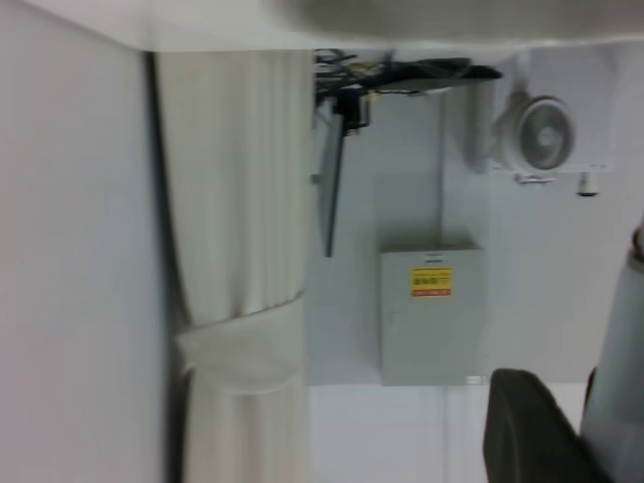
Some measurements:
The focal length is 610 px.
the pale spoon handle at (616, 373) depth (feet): 0.4
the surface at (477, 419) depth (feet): 11.2
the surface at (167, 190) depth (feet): 2.5
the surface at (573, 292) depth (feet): 10.7
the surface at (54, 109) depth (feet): 1.6
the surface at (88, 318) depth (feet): 1.8
